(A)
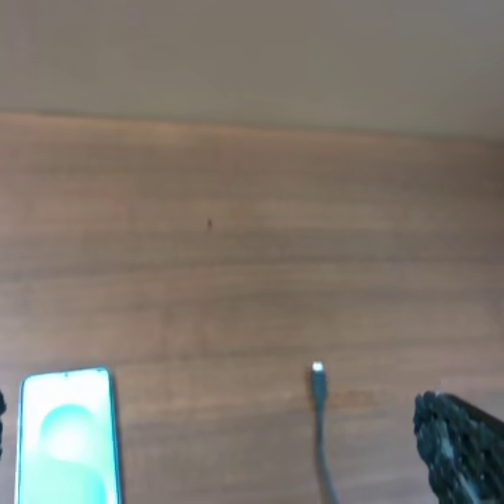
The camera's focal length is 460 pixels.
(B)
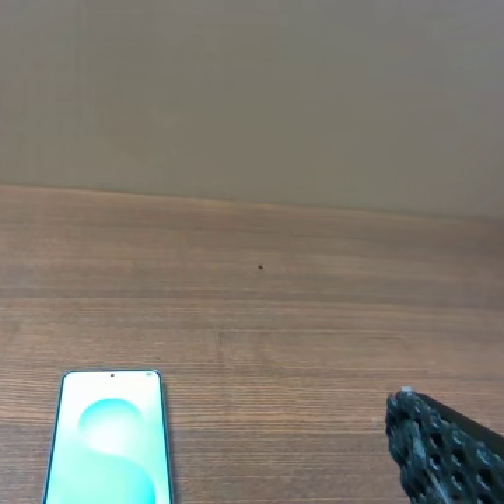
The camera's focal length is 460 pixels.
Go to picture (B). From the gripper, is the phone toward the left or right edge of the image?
left

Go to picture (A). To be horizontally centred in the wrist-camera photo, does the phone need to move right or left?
right

